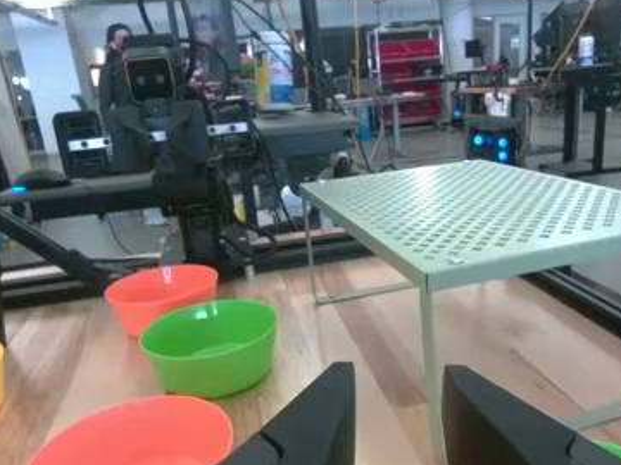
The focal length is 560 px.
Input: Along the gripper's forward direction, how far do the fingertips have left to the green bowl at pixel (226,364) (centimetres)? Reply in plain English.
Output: The gripper's remaining advance to be level with the green bowl at pixel (226,364) is 29.1 centimetres.
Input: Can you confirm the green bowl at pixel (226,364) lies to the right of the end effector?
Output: No
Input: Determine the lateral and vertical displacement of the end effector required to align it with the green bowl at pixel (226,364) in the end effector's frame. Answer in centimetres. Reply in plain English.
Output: The alignment correction needed for the green bowl at pixel (226,364) in the gripper's frame is 10.5 centimetres left and 15.1 centimetres down.
